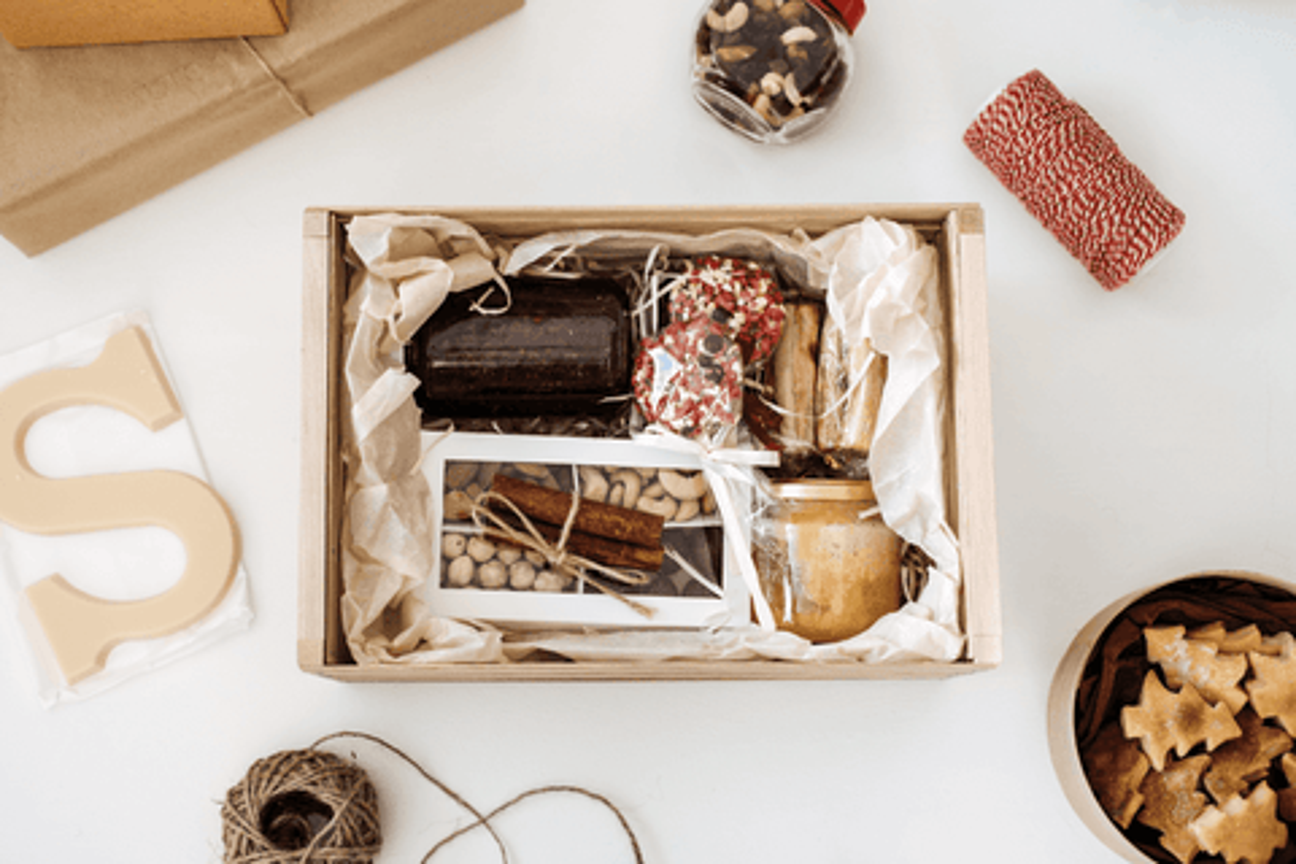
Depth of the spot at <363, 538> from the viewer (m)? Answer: Somewhere near 0.577 metres.
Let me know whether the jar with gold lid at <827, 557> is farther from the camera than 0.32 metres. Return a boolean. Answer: true
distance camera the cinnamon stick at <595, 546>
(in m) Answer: The camera is 0.609 metres from the cinnamon stick at <595, 546>.
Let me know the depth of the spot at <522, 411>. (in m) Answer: I'd say 0.616 metres.
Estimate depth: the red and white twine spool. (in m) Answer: It's roughly 0.622 metres from the lens.
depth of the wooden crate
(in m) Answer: Approximately 0.582 metres.
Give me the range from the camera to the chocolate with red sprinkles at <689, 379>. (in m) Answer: 0.586 metres.
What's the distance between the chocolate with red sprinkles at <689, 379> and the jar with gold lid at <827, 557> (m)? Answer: It comes to 0.102 metres.
